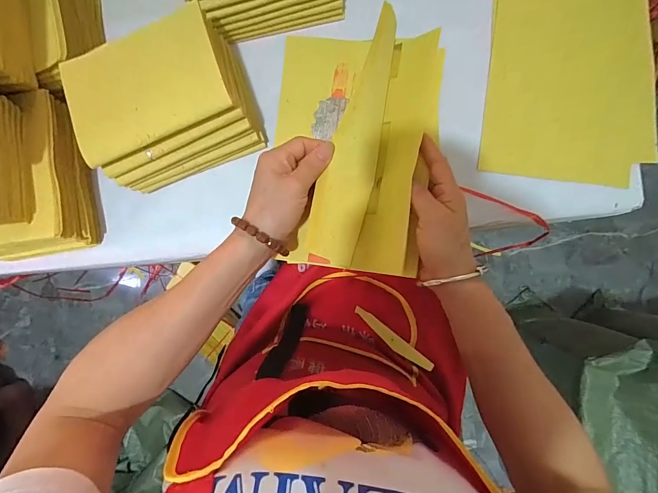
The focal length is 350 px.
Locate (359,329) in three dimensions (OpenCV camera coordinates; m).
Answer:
(0.041, 0.111, 0.470)

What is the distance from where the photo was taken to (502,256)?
4.101 feet

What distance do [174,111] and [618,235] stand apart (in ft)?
4.881

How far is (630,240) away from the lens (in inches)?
49.24

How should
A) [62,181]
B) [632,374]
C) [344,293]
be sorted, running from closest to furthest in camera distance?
[62,181] → [344,293] → [632,374]

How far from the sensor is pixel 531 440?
28.4 cm

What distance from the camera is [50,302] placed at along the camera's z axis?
138.2cm

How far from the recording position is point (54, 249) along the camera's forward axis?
0.386 m

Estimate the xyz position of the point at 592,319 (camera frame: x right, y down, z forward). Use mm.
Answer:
(953, 263, 1290)

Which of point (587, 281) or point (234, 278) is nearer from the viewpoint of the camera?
point (234, 278)

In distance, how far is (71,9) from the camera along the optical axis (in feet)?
1.285

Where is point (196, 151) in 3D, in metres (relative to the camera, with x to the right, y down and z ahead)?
(-0.143, -0.102, 0.369)

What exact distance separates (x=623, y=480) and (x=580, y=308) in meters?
0.703

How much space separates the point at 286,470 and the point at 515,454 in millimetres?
214

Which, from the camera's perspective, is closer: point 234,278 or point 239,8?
point 234,278

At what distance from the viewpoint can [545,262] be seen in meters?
1.258

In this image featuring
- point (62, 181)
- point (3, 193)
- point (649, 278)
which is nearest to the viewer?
point (3, 193)

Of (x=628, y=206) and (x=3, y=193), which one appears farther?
(x=628, y=206)

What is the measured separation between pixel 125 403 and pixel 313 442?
6.31 inches

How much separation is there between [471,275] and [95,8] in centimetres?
53.5

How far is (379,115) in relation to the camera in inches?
13.25

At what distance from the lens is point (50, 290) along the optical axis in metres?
1.368
